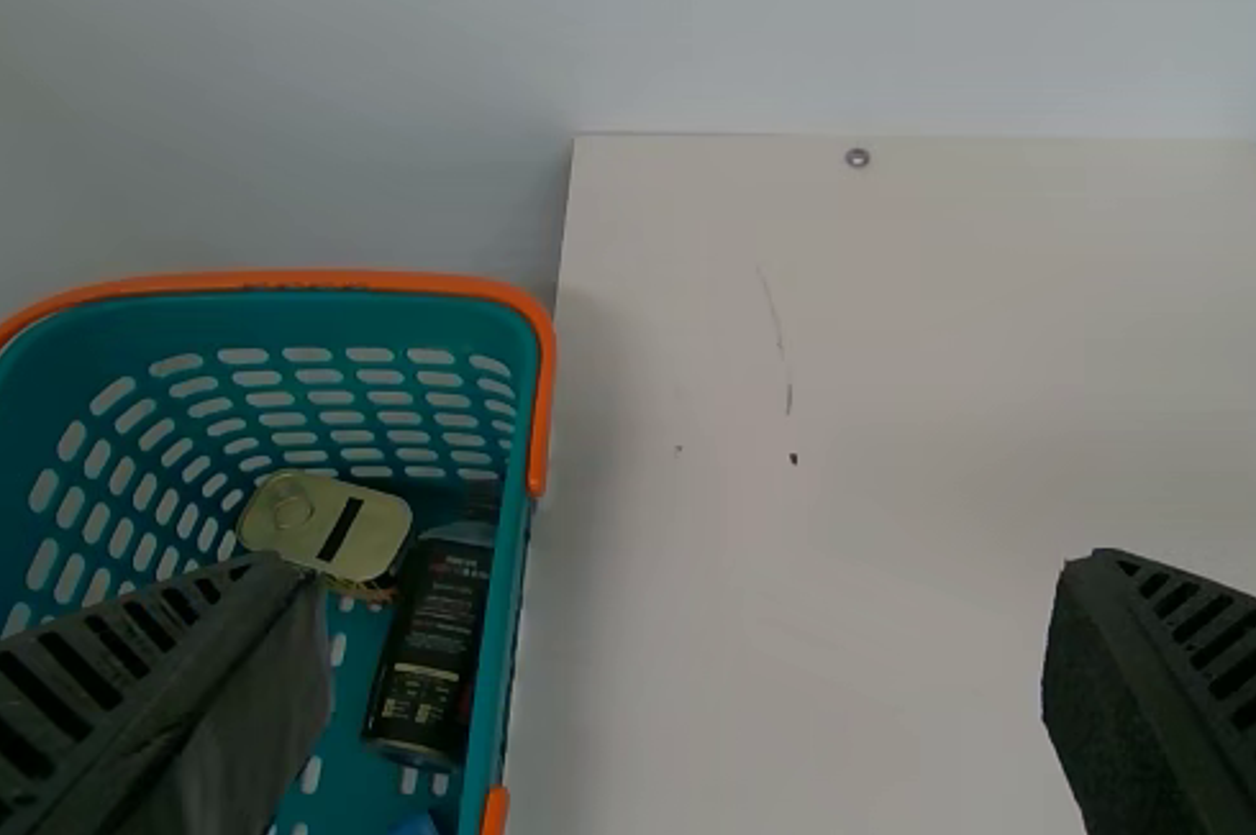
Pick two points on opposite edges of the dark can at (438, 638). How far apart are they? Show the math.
Actual size ≈ 12.3 cm
Endpoints: (409, 761), (463, 537)
Size in the image = √((463 − 409)² + (761 − 537)²) = 230 px
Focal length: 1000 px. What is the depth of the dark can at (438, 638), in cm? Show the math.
Depth = focal length × actual size ÷ size in the image = 1000 × 12.3 ÷ 230 = 53.5 cm
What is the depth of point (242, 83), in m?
0.565
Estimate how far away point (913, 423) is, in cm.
51.4
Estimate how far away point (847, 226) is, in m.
0.573
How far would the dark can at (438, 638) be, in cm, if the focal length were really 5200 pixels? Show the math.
Depth = focal length × actual size ÷ size in the image = 5200 × 12.3 ÷ 230 = 278.1 cm
